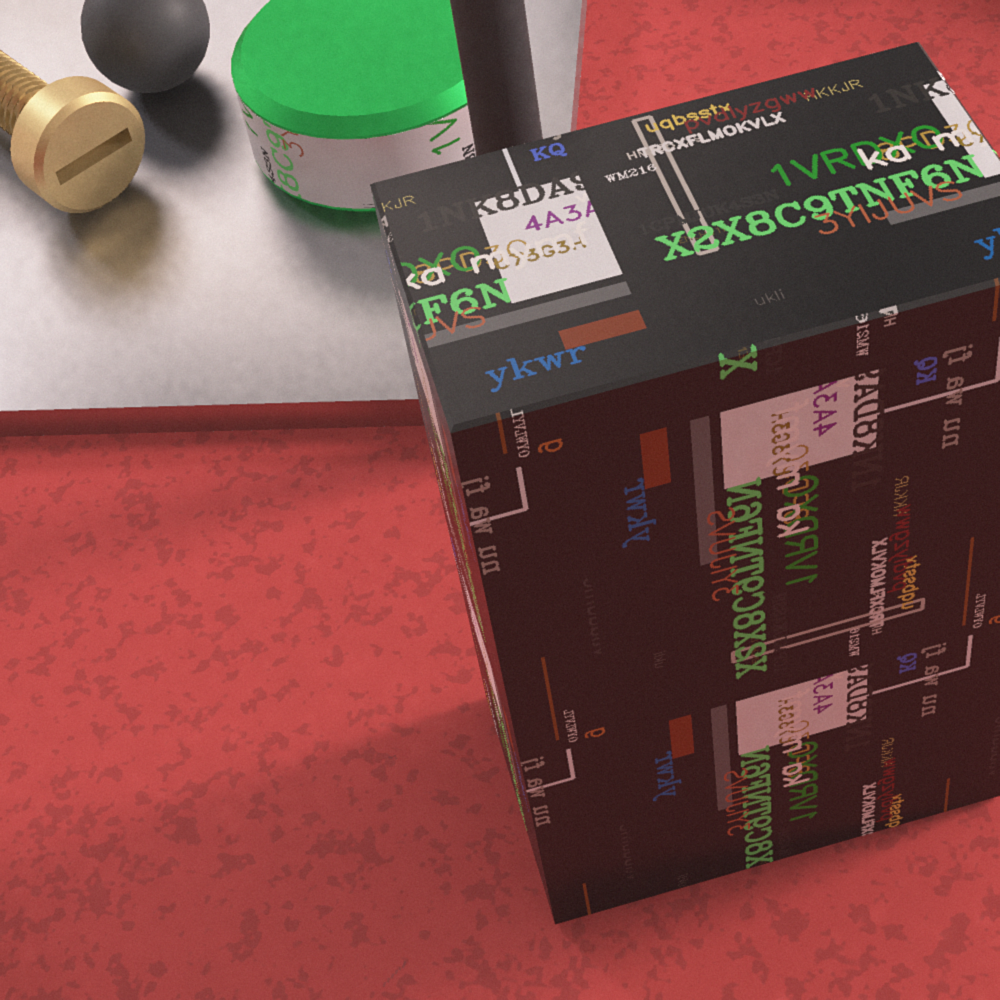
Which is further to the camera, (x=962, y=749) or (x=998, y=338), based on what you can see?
(x=962, y=749)

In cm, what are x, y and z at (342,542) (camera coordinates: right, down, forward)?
(-4.0, 1.1, 48.3)

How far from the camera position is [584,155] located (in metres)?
0.33

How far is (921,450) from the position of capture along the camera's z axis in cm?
31.8

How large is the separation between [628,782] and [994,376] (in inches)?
4.41

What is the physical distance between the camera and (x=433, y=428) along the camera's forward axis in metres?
0.34

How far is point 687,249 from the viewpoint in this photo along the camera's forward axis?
30.7 cm

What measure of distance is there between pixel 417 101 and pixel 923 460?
247mm

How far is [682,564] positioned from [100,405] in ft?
0.77

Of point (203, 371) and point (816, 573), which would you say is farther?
point (203, 371)

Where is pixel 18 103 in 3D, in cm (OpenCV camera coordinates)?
(-14.3, -11.7, 56.1)

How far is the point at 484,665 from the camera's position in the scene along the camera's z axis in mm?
403

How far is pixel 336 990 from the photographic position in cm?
40.1

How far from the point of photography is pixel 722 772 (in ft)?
1.24

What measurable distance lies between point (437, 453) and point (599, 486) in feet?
0.18

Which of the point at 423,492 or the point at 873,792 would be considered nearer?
the point at 873,792

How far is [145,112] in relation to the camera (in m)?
0.60
